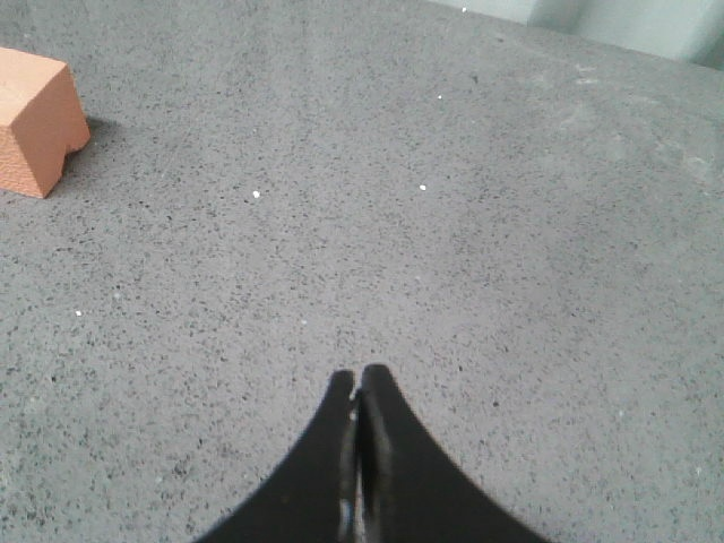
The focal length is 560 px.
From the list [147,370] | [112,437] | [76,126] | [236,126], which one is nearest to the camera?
[112,437]

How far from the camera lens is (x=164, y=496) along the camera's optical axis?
0.869 feet

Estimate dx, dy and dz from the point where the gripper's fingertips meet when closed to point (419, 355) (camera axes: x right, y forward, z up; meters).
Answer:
(0.033, 0.213, -0.026)

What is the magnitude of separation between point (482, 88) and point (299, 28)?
0.580 ft

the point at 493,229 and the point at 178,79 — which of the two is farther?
the point at 178,79

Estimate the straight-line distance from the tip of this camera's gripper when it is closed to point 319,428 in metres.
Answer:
0.031

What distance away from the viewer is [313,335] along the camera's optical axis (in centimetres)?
32.8

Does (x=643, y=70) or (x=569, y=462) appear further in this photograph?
(x=643, y=70)

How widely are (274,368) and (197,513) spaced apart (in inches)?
3.18

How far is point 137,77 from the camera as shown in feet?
1.450

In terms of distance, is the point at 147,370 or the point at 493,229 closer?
the point at 147,370

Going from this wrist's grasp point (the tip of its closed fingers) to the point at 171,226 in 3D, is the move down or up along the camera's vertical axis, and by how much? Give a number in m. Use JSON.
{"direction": "up", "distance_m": 0.052}

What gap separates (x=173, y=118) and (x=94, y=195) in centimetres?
9.1

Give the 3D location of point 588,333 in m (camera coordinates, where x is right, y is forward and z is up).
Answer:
(0.148, 0.359, -0.048)

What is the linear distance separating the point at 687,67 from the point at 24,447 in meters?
0.656

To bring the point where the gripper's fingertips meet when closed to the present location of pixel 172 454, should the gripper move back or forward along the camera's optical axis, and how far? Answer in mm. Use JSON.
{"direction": "forward", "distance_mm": 160}

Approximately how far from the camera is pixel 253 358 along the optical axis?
31.3 centimetres

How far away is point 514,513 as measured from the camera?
285mm

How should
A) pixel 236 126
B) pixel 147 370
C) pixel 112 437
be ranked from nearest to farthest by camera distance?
pixel 112 437, pixel 147 370, pixel 236 126

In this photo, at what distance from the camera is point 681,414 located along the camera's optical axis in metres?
0.333

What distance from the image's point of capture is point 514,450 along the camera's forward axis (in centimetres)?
30.4

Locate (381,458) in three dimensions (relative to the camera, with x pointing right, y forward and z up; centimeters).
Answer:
(0.3, 8.0, -2.9)

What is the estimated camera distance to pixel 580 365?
34.3cm

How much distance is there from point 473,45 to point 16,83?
394 mm

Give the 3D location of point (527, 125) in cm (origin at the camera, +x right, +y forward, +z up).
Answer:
(14.6, 48.2, 11.5)

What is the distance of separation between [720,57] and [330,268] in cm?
51.9

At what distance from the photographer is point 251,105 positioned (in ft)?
1.452
